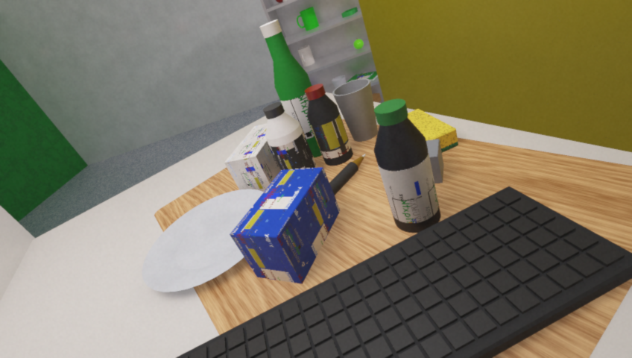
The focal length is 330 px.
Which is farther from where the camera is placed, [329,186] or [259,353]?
[329,186]

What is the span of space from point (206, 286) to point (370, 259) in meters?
0.215

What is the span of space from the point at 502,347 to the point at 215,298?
0.968ft

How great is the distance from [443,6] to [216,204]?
25.30 inches

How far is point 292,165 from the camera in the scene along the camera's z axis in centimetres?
51.4

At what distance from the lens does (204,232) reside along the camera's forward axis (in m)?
0.511

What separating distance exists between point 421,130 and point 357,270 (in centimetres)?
25.5

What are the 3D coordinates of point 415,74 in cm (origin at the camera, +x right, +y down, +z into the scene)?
(27.7, -29.1, 91.3)

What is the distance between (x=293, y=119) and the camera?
503mm

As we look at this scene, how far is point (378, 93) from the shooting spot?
2.294 meters

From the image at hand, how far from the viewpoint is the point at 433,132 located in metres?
0.470

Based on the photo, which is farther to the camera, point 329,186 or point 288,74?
point 288,74

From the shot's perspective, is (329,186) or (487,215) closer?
(487,215)

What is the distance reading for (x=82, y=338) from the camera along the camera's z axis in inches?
16.22

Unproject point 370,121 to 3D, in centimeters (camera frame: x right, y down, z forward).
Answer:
(9.5, -9.9, 56.7)

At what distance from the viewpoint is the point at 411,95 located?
0.978 m

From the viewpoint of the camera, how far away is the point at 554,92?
2.037 feet

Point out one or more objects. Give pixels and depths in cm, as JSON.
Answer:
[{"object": "cup", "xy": [357, 108], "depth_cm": 54.6}, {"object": "bottle", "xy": [290, 81], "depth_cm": 52.8}, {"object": "box", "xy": [253, 162], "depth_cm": 52.4}]
